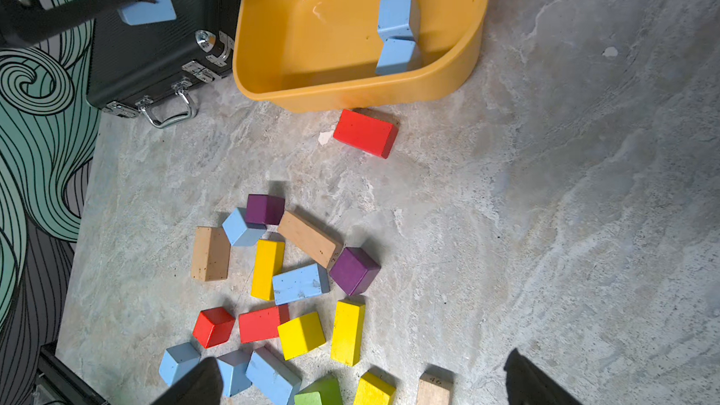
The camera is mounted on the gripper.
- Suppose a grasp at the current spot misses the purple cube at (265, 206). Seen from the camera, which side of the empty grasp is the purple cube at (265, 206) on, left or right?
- left
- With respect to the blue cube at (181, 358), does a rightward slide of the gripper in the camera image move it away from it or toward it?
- away from it
